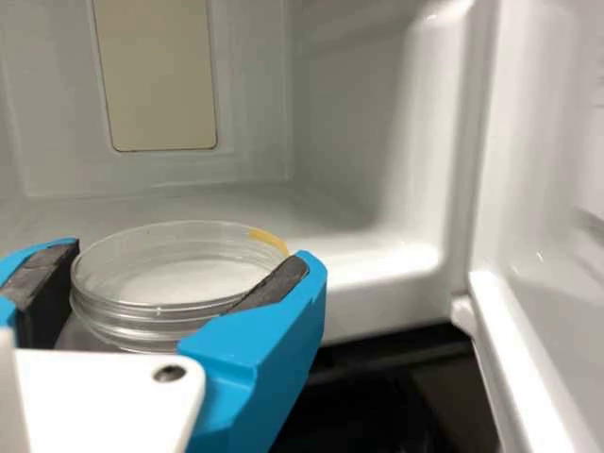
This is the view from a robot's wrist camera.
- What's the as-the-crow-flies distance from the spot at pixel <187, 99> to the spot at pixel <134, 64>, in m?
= 0.049
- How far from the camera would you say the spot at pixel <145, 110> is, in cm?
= 37.1
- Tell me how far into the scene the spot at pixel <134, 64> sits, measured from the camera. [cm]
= 35.8
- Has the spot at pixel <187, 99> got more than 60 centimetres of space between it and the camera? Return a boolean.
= false
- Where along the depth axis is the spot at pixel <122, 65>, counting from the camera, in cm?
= 35.6
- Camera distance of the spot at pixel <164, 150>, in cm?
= 38.6
